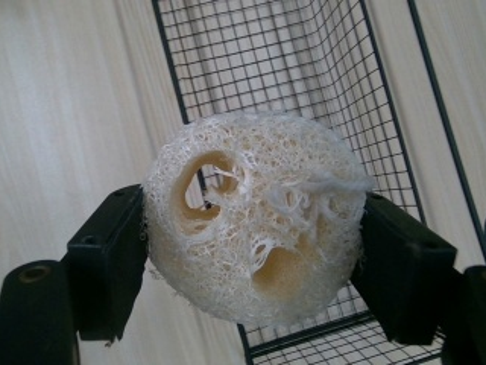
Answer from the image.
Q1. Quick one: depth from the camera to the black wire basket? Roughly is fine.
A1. 12 inches

